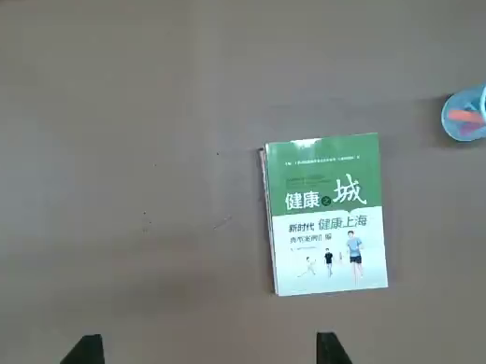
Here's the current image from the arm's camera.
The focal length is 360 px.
How far are the gripper fingertips from the green-and-white book at x=325, y=214? My estimate: 432 mm.
